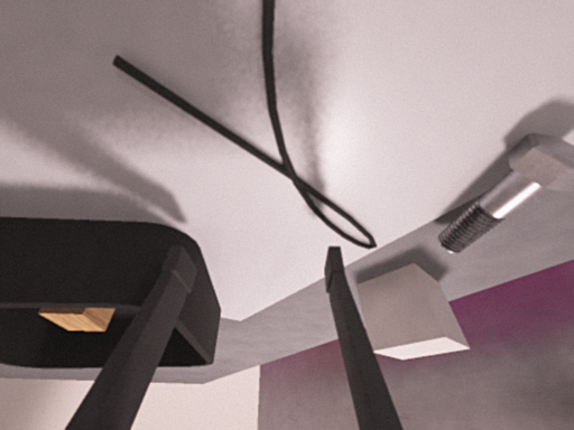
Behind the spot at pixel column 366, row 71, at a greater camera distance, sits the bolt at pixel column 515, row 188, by 2.5 cm.
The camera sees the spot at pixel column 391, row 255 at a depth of 18.9 cm.
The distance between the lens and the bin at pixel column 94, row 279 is 12.1 cm.
